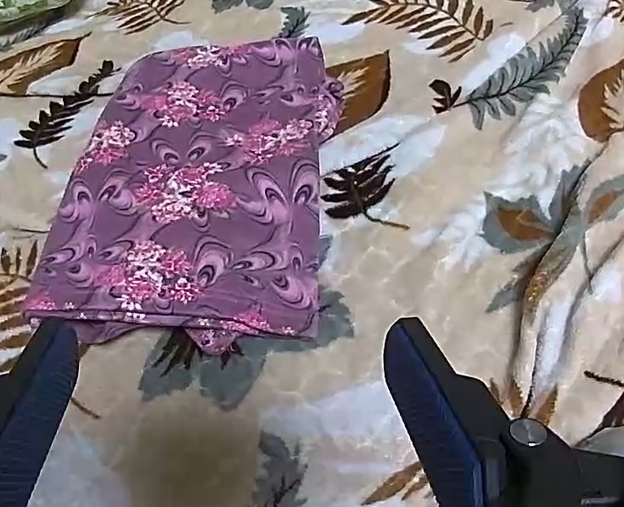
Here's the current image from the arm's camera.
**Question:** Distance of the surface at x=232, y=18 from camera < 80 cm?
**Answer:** yep

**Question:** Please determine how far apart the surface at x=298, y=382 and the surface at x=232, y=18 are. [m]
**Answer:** Close to 0.45 m.

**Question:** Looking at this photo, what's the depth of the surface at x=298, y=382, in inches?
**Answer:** Its depth is about 13 in.

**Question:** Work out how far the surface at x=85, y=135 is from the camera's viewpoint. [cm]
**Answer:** Somewhere near 50 cm.

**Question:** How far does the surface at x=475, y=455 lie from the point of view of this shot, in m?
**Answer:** The camera is 0.08 m from the surface at x=475, y=455.

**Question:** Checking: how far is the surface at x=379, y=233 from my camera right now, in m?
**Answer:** 0.40 m or so.

